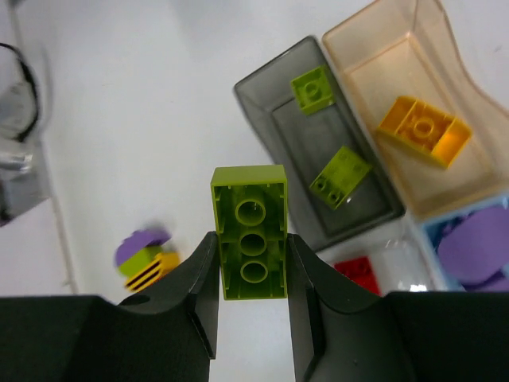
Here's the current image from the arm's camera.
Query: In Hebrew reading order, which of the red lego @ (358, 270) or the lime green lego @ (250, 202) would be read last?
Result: the lime green lego
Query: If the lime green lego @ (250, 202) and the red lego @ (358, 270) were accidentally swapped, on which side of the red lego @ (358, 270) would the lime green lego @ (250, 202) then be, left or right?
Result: right
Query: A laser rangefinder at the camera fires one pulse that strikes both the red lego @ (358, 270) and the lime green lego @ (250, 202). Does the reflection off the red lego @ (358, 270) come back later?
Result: yes
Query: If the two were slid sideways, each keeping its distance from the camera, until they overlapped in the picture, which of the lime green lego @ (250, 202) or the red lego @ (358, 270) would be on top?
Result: the lime green lego
